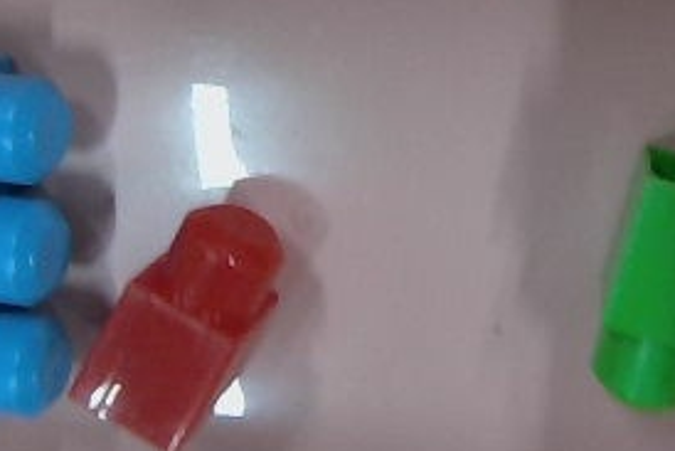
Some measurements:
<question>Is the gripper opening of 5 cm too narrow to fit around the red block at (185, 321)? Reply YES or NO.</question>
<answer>NO</answer>
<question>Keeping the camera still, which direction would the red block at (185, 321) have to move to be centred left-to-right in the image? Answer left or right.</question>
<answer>right</answer>
